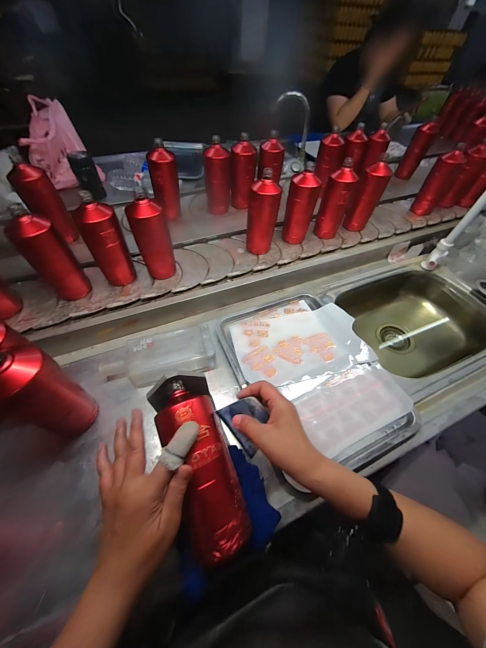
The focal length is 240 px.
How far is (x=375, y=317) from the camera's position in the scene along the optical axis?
0.740 metres

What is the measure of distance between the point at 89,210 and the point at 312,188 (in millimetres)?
536

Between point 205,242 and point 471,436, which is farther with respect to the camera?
point 471,436

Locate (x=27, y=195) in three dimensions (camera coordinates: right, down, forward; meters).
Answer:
(-0.563, -0.336, 0.626)

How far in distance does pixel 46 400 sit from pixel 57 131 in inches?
40.69

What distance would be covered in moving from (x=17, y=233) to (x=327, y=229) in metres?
0.776

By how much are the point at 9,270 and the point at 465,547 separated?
3.333 feet

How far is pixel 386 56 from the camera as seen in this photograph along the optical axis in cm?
126.2

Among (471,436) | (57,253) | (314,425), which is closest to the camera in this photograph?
(314,425)

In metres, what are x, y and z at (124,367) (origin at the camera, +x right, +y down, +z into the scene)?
(-0.229, 0.084, 0.464)

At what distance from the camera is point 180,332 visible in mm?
517

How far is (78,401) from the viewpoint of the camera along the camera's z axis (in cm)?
39.2

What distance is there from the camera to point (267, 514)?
32.7 cm

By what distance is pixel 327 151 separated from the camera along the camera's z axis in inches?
32.58

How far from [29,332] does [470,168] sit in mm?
1404

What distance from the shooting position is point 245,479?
13.69 inches

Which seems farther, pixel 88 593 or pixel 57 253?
pixel 57 253

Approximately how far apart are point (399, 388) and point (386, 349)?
10.01 inches

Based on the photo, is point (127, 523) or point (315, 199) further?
point (315, 199)

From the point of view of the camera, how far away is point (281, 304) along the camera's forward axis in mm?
625

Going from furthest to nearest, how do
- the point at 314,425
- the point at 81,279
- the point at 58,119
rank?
1. the point at 58,119
2. the point at 81,279
3. the point at 314,425

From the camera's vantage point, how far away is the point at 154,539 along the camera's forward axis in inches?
9.75

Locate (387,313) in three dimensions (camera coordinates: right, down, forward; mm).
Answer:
(444, -32, 737)
